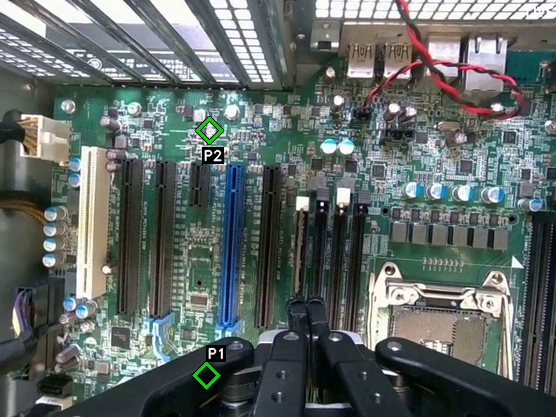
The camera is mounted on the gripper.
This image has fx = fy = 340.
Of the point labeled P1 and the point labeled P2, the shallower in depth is the point labeled P1.
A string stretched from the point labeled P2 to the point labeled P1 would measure 5.5 inches.
